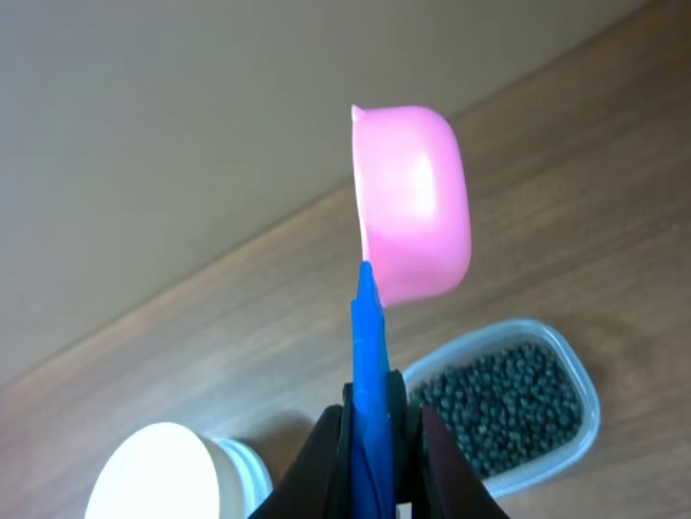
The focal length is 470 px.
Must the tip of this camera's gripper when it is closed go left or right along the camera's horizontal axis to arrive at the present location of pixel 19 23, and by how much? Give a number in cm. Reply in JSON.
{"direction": "left", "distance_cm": 26.4}

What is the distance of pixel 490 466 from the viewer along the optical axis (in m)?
0.361

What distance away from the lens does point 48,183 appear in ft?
1.695

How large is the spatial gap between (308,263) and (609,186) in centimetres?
36.0

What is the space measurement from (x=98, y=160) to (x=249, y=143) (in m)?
0.155

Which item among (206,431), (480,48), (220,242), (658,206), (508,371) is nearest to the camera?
(508,371)

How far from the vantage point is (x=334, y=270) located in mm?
583

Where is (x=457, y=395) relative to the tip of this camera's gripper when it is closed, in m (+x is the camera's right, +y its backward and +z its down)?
(0.088, -0.298, 0.082)

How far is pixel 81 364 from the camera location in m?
0.749

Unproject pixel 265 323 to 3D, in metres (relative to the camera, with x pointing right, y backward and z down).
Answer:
(-0.099, -0.603, 0.081)

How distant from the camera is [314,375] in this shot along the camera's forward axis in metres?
0.538

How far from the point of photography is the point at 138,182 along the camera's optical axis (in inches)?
21.49

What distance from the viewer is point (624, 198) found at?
443mm

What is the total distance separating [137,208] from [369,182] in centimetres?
50.7

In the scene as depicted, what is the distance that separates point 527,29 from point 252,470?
56.5cm

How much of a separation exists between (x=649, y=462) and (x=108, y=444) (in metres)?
0.642

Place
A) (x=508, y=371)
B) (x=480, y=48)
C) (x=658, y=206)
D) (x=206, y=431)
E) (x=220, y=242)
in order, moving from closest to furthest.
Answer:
(x=508, y=371) → (x=658, y=206) → (x=480, y=48) → (x=206, y=431) → (x=220, y=242)

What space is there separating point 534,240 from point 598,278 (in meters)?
0.074

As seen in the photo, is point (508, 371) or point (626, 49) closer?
point (508, 371)

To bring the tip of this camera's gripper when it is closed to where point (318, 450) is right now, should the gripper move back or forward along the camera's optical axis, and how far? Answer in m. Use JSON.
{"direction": "back", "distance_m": 0.021}

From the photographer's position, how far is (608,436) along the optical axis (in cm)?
37.4

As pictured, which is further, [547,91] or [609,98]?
[547,91]

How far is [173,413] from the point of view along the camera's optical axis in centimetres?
61.9

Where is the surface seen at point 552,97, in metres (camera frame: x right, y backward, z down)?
(0.243, -0.527, -0.190)

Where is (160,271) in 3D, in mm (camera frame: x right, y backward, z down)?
(-260, -685, 17)

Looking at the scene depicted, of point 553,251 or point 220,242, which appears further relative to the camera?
point 220,242

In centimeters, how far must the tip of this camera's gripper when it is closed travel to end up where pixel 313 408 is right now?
44.9
